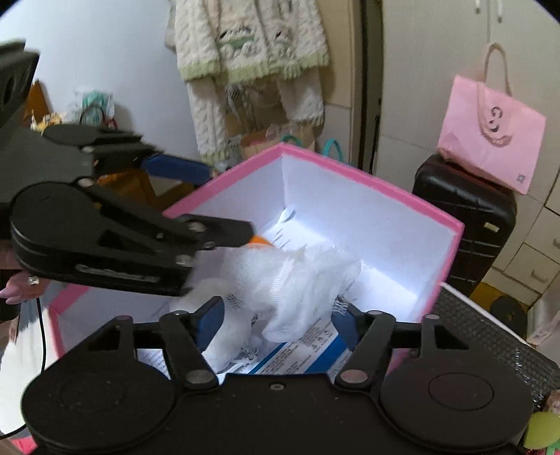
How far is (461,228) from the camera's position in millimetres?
171

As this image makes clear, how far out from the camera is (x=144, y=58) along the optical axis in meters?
0.947

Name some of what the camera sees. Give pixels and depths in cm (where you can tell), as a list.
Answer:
- orange sponge (261, 240)
- blue-and-white leaflet (297, 354): 21.4 cm
- puff (290, 277): 13.3 cm
- box (371, 185): 22.5 cm

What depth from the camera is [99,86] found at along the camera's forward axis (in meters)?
0.870

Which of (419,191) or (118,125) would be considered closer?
(419,191)

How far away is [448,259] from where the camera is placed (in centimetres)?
16.2

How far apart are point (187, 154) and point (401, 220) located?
1.476m

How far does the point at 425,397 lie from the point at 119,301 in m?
0.242

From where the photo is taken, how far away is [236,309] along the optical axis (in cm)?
19.7

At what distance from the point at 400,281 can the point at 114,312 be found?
11.61 inches

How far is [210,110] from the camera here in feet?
2.638

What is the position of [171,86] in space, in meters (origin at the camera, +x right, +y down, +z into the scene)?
(-0.565, -0.841, 1.147)

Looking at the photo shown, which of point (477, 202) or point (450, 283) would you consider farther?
point (450, 283)

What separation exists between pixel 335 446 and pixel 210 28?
0.890 meters

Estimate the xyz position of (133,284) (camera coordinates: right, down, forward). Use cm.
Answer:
(-5.8, 1.7, 9.5)

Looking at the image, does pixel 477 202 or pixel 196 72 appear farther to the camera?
pixel 196 72

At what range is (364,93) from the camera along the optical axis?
2.042 feet

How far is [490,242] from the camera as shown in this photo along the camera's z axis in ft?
1.918
